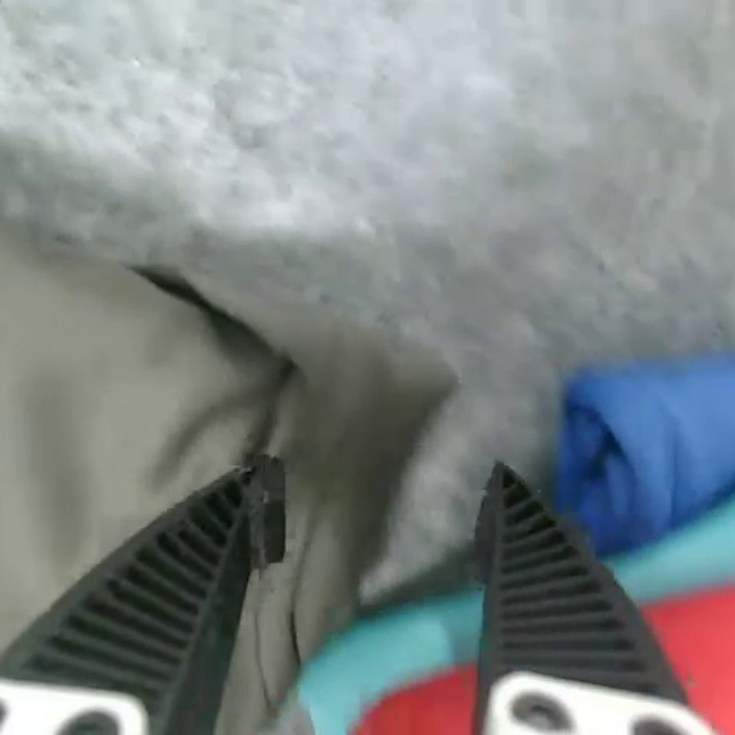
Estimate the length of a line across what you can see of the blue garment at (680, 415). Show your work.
Physical size: about 3.1 cm
Edge pixels: (674, 359), (691, 519)
Size in the image = sqrt((691 - 674)^2 + (519 - 359)^2) = 161 px
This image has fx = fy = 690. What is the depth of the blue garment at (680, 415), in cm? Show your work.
Distance from the camera = focal length * physical size / size in the image = 690 * 3.1 / 161 = 13.3 cm
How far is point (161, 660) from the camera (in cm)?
8.3
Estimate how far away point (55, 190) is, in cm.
13.7
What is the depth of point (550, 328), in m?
0.15
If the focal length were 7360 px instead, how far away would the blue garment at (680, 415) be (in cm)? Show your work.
Distance from the camera = focal length * physical size / size in the image = 7360 * 3.1 / 161 = 141.7 cm
